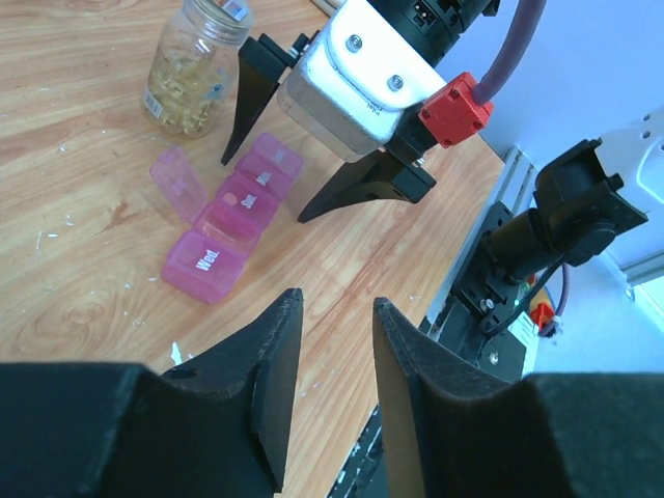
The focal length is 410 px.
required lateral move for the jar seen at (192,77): Left
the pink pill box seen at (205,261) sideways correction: 3.0 inches left
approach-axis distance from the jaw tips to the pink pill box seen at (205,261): 2.3 inches
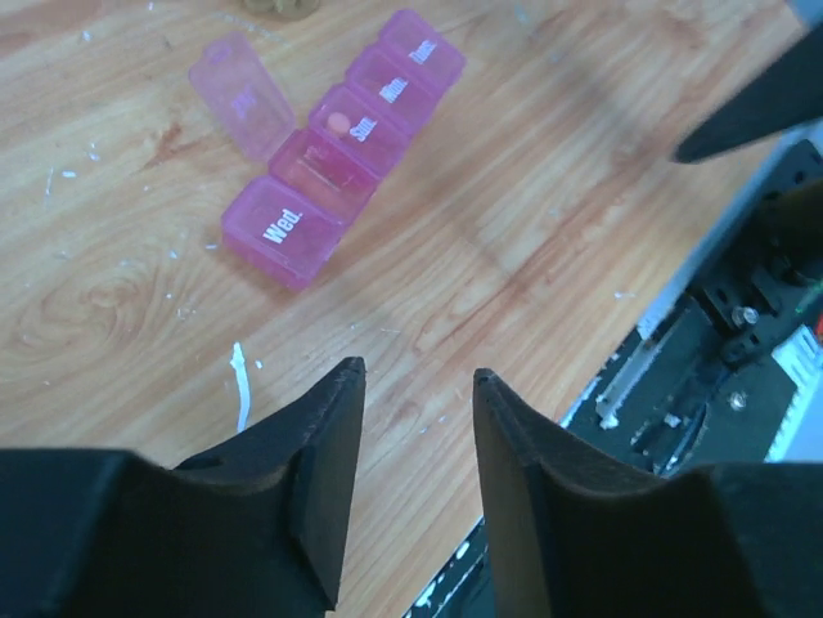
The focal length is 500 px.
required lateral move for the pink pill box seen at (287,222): Left
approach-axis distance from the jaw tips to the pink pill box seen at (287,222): 2.4 inches
